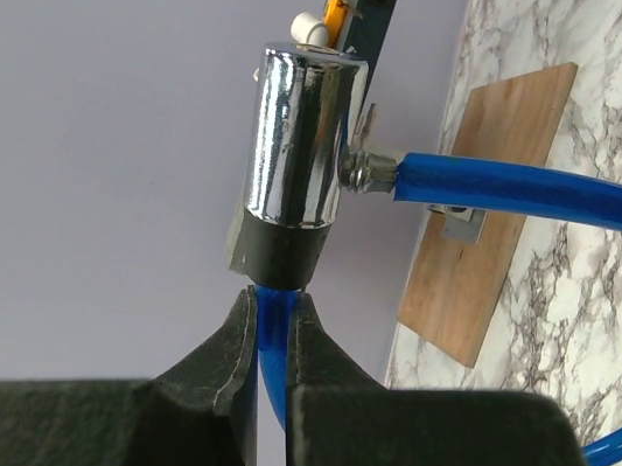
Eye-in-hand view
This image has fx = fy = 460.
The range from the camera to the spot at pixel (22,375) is 67.5cm.
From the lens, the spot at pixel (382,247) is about 86.8cm away.
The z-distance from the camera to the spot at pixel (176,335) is 74.4cm.
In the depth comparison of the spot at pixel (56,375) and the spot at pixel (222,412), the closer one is the spot at pixel (222,412).
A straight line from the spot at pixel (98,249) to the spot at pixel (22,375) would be 22.1cm long.
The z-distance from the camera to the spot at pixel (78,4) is 71.9cm.
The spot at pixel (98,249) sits 71.7cm from the camera.
